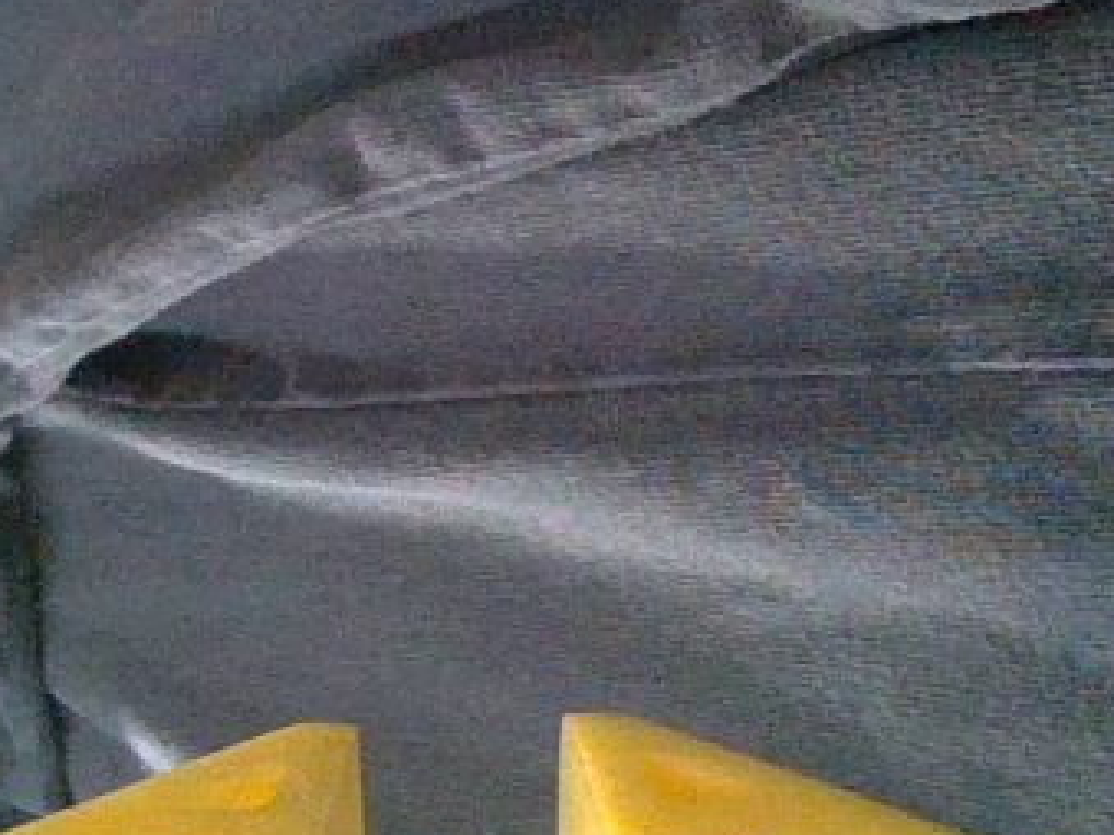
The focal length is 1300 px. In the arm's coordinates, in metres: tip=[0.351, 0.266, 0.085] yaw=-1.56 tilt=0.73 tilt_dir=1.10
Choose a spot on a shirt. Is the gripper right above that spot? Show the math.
Shirt: at (698, 166)
Going straight down, the gripper lands at: (826, 546)
Error right in the image ~ -0.016 m
Error up in the image ~ 0.042 m
Image right, in the arm's axes = (cos(yaw), sin(yaw)) = (cos(-1.56), sin(-1.56)) = (0.011, -1.000)
Image up, in the arm's axes = (-sin(yaw), cos(yaw)) = (1.000, 0.011)
Move = error right * image right + error up * image up = -0.016 * (0.011, -1.000) + 0.042 * (1.000, 0.011) = (0.042, 0.016) m
Goal = tip + move = (0.351, 0.266) + (0.042, 0.016) = (0.393, 0.282) m
Length of the move = sqrt(0.042**2 + 0.016**2) = 0.045 m
Lined up (within 0.02 m)? 0.045 >= 0.02, so no
